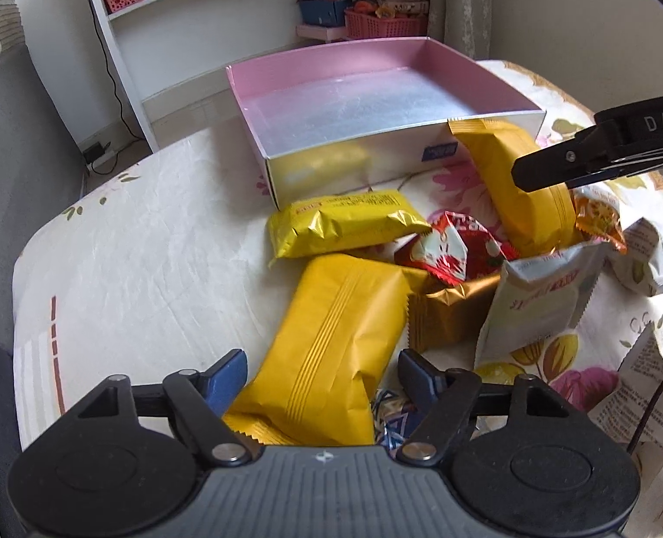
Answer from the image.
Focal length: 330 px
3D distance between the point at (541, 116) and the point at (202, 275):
308 mm
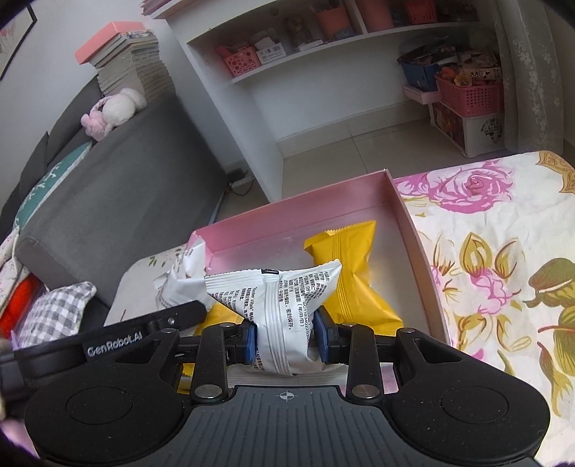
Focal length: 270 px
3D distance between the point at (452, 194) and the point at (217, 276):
269 mm
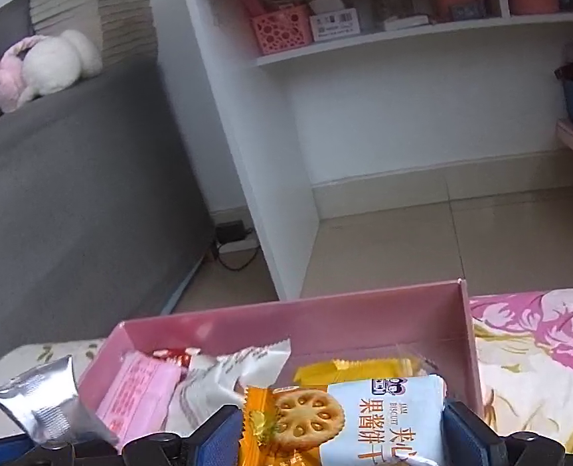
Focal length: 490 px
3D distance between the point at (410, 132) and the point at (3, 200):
875 mm
